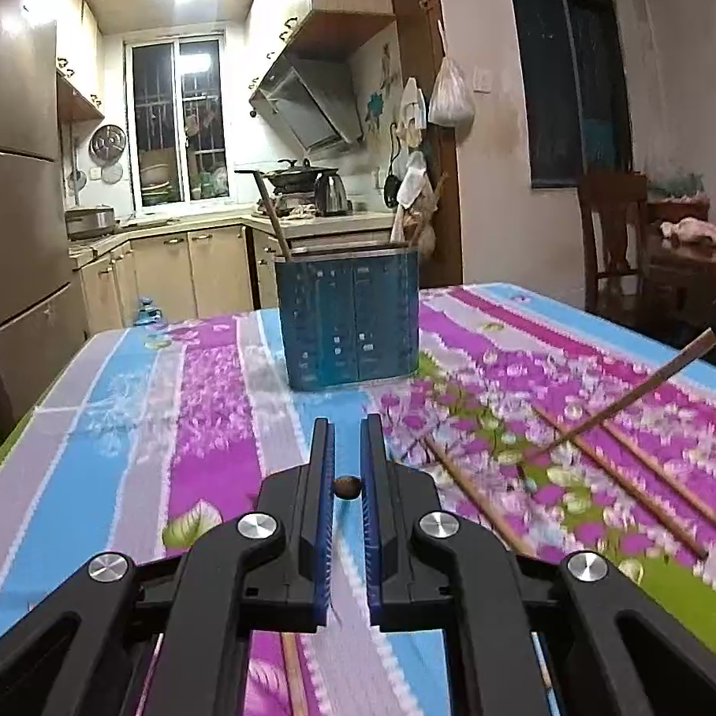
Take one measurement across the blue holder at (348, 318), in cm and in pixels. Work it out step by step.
True size ≈ 14.5 cm
Edges: (280, 320), (418, 312)
Size in pixels = √((418 − 280)² + (320 − 312)²) = 138 px
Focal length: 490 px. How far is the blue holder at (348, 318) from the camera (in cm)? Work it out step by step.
Depth = focal length × true size ÷ size in pixels = 490 × 14.5 ÷ 138 = 51.5 cm
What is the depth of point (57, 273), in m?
1.124
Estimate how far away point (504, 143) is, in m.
1.739
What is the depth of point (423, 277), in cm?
194.3
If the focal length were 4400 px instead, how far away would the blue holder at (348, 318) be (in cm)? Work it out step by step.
Depth = focal length × true size ÷ size in pixels = 4400 × 14.5 ÷ 138 = 462.3 cm
